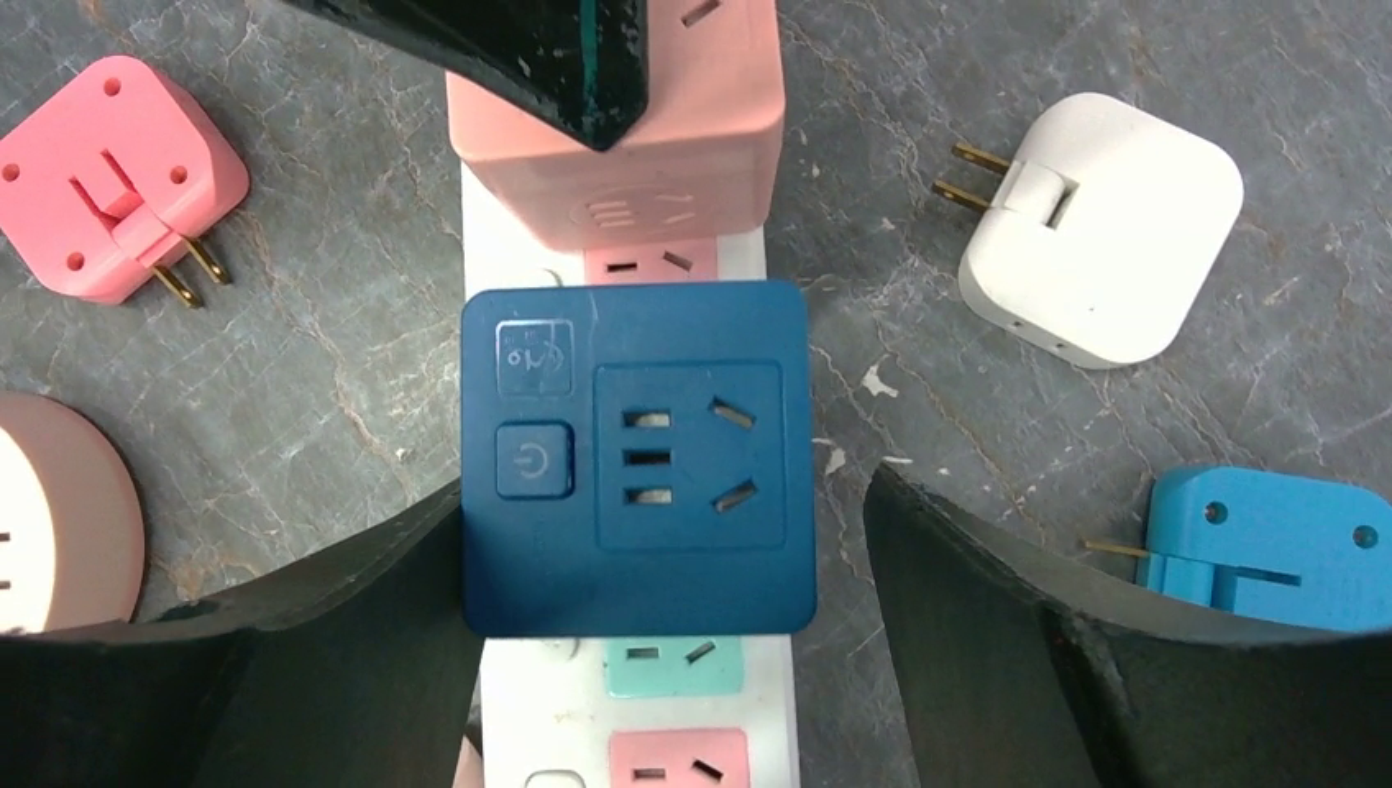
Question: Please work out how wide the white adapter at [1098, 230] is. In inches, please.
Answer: 2.3 inches

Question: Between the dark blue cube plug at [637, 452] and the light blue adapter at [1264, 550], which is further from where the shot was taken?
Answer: The light blue adapter

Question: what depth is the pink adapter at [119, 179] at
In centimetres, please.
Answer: 20.8 centimetres

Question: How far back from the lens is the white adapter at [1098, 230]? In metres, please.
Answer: 0.185 metres

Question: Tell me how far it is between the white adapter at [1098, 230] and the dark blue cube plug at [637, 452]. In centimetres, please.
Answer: 14.4 centimetres

